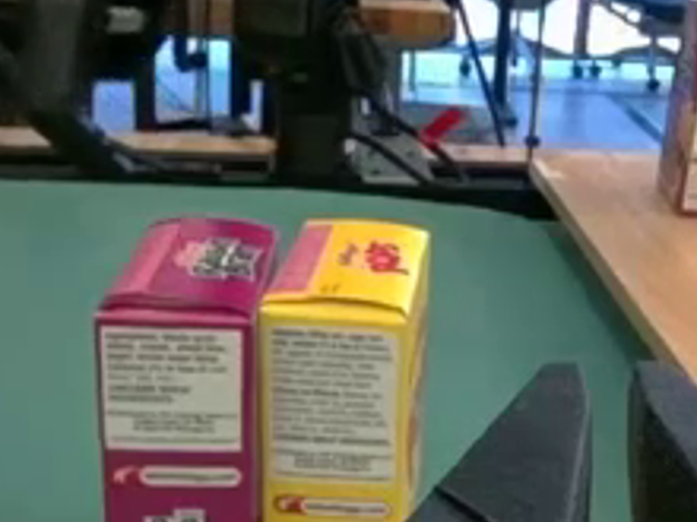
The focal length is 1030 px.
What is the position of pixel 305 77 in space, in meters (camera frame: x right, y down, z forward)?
(-0.026, -0.125, 0.717)

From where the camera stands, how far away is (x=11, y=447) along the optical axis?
0.433 metres

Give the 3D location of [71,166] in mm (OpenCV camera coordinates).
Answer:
(-189, -67, 767)

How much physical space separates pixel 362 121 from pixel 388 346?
496 millimetres

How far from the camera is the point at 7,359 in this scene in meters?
0.499

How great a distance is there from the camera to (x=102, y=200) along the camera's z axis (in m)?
0.692

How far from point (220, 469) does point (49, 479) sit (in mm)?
156

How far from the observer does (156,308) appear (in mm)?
269

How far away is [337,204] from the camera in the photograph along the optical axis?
705 mm

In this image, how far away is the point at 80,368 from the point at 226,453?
233mm

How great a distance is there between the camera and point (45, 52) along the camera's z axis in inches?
15.17

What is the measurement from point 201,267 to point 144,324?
0.029 metres

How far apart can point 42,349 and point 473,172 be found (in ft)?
1.145

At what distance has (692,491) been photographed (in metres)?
0.076

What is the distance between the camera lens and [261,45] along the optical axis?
2.329ft

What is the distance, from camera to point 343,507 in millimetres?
284

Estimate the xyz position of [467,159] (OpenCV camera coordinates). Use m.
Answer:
(0.089, -0.074, 0.748)
